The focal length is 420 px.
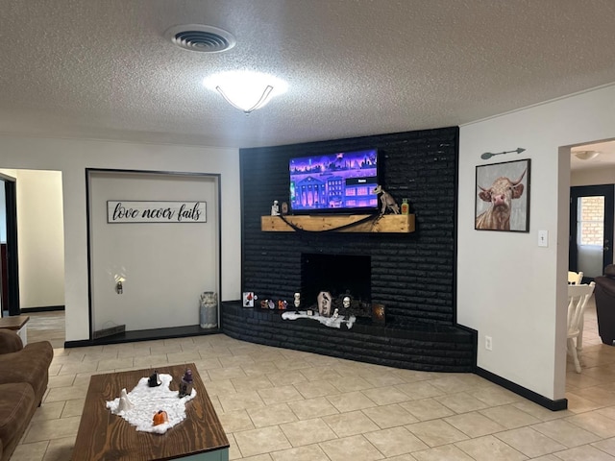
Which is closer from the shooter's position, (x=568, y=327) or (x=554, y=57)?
(x=554, y=57)

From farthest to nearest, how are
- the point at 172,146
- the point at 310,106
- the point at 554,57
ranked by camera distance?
the point at 172,146 → the point at 310,106 → the point at 554,57

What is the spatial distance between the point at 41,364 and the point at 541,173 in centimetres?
388

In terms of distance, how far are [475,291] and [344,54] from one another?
8.42 ft

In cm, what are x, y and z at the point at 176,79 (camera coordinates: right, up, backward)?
(-81, 94, -261)

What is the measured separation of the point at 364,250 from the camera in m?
4.48

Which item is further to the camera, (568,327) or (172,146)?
(172,146)

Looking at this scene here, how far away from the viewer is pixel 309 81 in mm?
2645

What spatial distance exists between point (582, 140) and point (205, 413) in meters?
2.95

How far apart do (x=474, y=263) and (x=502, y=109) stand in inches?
53.2

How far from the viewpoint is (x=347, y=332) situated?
421 cm

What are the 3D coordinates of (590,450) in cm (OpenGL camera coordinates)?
(172, -134, -257)

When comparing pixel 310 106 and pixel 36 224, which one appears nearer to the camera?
pixel 310 106

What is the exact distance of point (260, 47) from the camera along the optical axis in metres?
2.10

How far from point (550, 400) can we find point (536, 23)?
2.64m

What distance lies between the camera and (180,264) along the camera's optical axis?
524 centimetres

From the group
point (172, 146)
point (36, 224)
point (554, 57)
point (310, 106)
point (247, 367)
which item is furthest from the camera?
point (36, 224)

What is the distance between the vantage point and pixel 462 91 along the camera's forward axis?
2.88 meters

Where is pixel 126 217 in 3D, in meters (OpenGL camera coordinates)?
(-2.15, 0.15, -4.99)

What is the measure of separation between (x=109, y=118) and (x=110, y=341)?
2507 mm

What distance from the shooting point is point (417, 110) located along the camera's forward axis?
339 cm

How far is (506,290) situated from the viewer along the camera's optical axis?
3.50 metres

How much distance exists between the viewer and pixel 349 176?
440 cm
